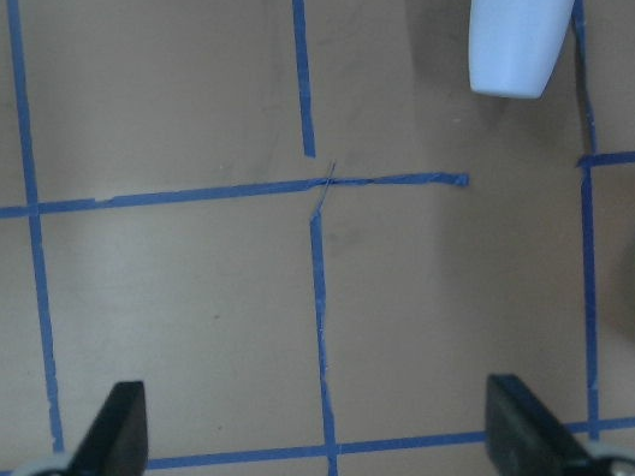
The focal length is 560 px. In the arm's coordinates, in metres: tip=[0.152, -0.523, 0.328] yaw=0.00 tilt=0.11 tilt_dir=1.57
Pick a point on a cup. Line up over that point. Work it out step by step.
Cup: pixel (520, 17)
Spot straight below the gripper: (286, 250)
Error right in the image ~ 0.180 m
Error up in the image ~ 0.181 m
Image right, in the arm's axes = (cos(yaw), sin(yaw)) = (cos(0.00), sin(0.00)) = (1.000, 0.000)
Image up, in the arm's axes = (-sin(yaw), cos(yaw)) = (0.000, 1.000)
Move = error right * image right + error up * image up = 0.180 * (1.000, 0.000) + 0.181 * (0.000, 1.000) = (0.180, 0.181) m
Target = tip + move = (0.152, -0.523) + (0.180, 0.181) = (0.332, -0.342) m
Distance to move = sqrt(0.180**2 + 0.181**2) = 0.255 m
Already lined up (within 0.02 m)? 0.255 >= 0.02, so no
